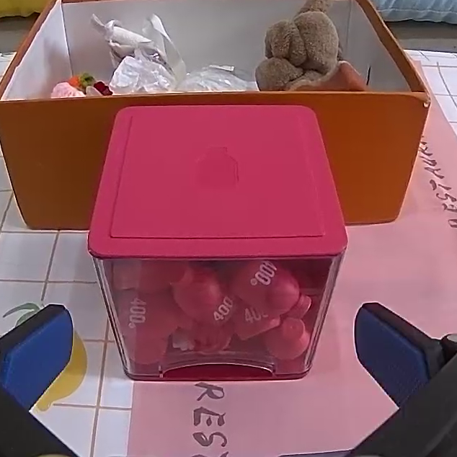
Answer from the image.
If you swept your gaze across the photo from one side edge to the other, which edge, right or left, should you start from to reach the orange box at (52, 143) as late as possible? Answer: right
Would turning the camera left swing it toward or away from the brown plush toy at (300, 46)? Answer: away from
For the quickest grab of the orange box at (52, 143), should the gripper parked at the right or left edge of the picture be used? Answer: left
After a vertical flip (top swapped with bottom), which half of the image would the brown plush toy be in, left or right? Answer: right
